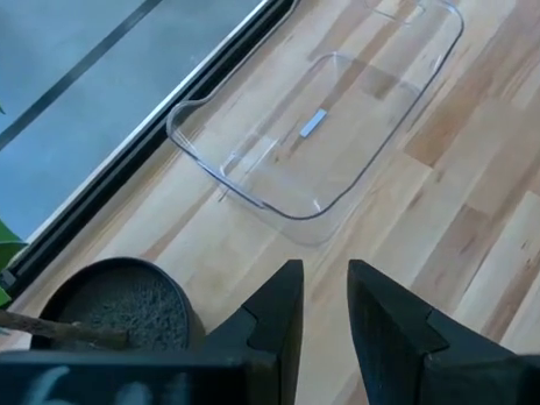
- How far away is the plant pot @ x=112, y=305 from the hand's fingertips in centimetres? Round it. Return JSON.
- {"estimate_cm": 25}
